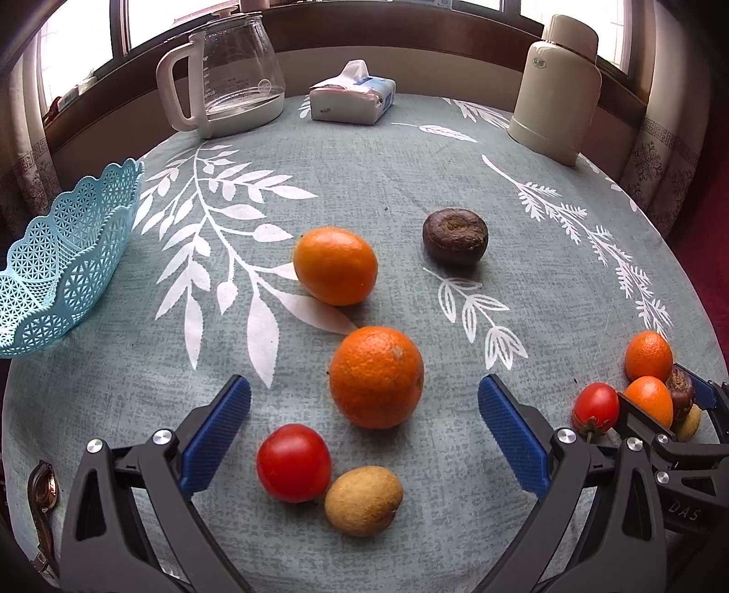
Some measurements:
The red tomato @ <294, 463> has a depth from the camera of 7.9 centimetres.
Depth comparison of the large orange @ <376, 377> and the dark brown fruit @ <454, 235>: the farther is the dark brown fruit.
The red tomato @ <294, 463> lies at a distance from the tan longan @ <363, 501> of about 2.6 centimetres.
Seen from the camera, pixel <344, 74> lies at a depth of 33.5 centimetres.
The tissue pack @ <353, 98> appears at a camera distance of 28.8 centimetres.
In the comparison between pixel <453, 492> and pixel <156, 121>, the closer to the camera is pixel <453, 492>.
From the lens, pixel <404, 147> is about 26.1 centimetres away.
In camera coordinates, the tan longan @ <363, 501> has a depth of 7.2 centimetres.
